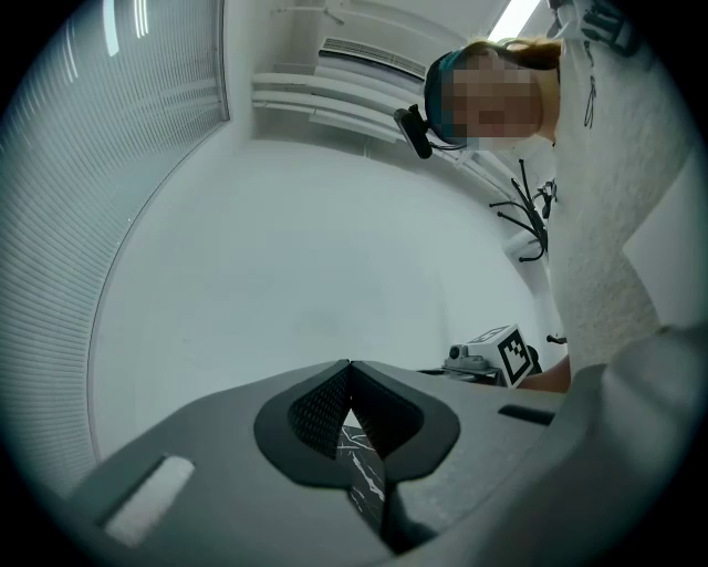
Which sits in front relative to the camera, the spot at pixel column 290, row 181 or the spot at pixel column 372, row 186?
a. the spot at pixel column 372, row 186 b. the spot at pixel column 290, row 181
-> b.
Estimate how far from the lens the spot at pixel column 428, row 296 is.
a. 185cm b. 362cm c. 94cm
-> c.
So is the spot at pixel column 318, row 177 further from the camera than 76cm, would you say?
a. Yes b. No
-> a.
How far into the scene is the spot at pixel column 355, row 171, counting from the camera?
a. 263cm b. 386cm c. 122cm d. 179cm
-> c.
